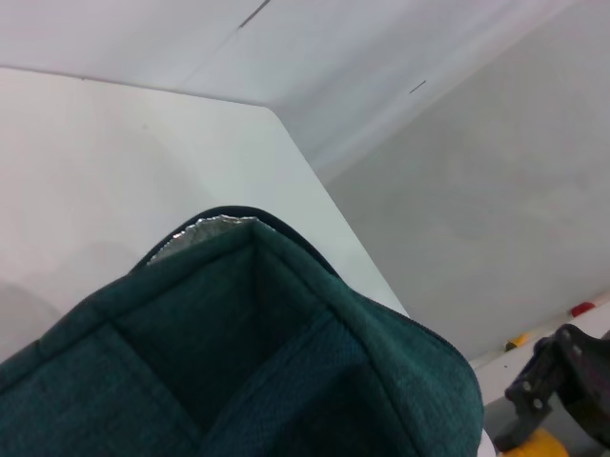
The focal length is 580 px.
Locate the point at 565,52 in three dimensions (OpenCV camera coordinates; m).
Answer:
(0.670, -0.449, 1.474)

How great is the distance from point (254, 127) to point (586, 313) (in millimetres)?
1238

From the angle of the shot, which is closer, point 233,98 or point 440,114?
point 233,98

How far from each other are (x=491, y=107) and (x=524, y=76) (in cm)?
10.8

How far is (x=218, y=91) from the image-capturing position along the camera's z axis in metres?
0.698

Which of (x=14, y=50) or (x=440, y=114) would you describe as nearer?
(x=14, y=50)

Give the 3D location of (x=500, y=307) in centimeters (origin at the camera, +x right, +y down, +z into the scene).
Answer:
(57.5, 21.8, 166.8)

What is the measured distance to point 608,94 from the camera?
1.464 meters

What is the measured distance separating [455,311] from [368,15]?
1155 millimetres

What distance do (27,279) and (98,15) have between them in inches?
8.47

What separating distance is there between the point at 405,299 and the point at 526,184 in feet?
1.558

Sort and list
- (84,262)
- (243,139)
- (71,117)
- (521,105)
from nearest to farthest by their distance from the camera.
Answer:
(84,262) → (71,117) → (243,139) → (521,105)

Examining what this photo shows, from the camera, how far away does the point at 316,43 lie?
73.1 cm

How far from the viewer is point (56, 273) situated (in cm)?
37.6

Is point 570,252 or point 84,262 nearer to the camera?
point 84,262

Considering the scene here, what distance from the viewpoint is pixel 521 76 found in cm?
151.8

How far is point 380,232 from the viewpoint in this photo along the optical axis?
5.665ft

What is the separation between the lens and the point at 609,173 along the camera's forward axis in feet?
4.940

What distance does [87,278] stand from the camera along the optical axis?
1.294 ft

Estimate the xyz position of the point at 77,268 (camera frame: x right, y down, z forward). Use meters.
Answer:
(-0.149, 0.026, 0.392)

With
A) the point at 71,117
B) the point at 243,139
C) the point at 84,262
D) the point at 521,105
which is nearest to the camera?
the point at 84,262

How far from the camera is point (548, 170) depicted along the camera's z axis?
5.076ft

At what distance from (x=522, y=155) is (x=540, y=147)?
0.048m
